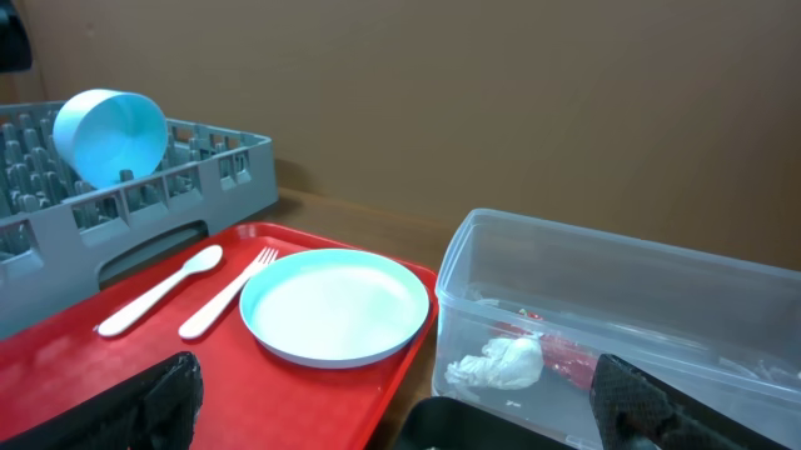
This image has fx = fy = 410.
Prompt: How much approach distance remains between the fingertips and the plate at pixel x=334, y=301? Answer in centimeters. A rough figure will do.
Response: approximately 28 cm

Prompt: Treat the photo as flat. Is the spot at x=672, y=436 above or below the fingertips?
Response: below

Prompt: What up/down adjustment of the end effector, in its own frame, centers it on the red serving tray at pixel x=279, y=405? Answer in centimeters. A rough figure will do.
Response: 18 cm down

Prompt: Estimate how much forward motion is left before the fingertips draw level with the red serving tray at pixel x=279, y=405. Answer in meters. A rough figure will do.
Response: approximately 0.15 m

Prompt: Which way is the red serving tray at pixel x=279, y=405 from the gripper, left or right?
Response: left

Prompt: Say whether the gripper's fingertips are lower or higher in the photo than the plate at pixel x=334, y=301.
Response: lower

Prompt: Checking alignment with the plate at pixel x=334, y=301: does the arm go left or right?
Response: left

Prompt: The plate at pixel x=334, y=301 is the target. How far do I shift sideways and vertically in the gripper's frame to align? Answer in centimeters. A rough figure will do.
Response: 7 cm left and 18 cm down

